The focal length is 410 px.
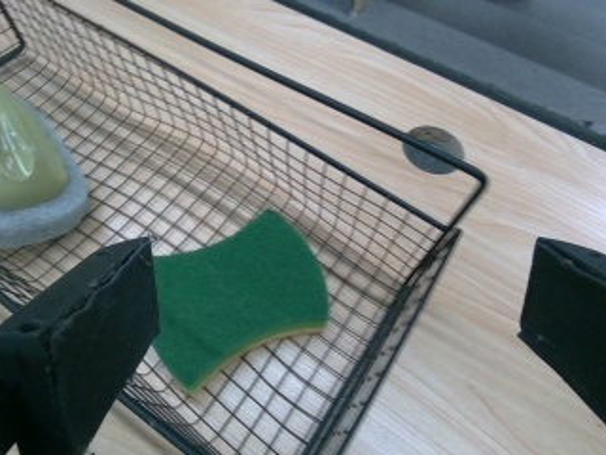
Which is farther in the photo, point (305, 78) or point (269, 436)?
point (305, 78)

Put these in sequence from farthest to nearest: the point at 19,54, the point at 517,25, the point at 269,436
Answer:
1. the point at 517,25
2. the point at 19,54
3. the point at 269,436

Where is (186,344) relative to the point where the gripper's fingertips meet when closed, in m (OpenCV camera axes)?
(-0.068, 0.053, 0.097)

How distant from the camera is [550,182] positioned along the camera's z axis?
0.316 meters

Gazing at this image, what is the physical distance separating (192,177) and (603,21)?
175.8 centimetres

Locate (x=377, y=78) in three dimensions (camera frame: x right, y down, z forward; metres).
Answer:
(0.066, -0.131, 0.361)

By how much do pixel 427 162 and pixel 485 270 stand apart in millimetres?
94

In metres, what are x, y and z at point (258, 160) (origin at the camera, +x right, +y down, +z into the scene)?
(-0.033, -0.050, 0.304)

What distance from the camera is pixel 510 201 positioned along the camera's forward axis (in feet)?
0.998

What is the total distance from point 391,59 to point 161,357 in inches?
12.35

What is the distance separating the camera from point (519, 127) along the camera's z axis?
0.343 meters

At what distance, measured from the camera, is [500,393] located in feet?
0.767

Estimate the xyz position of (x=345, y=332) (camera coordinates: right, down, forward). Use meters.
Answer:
(0.025, 0.062, 0.244)

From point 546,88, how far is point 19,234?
1416 millimetres

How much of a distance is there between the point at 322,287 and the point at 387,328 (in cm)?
5.0

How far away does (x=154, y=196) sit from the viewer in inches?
11.09

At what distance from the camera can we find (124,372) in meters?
0.076

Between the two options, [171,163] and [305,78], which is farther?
[305,78]

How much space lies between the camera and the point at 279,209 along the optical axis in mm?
282

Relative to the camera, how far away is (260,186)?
29.3 centimetres

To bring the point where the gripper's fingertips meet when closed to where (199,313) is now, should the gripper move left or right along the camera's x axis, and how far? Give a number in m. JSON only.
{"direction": "left", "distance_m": 0.063}

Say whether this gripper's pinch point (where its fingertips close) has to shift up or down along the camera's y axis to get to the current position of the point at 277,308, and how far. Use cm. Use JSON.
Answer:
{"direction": "down", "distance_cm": 3.7}

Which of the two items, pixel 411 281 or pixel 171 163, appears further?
pixel 171 163

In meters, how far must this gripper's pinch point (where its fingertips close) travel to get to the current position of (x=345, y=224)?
0.171

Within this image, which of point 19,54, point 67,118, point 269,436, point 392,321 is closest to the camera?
point 269,436

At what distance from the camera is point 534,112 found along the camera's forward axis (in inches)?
46.42

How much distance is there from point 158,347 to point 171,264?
4.6cm
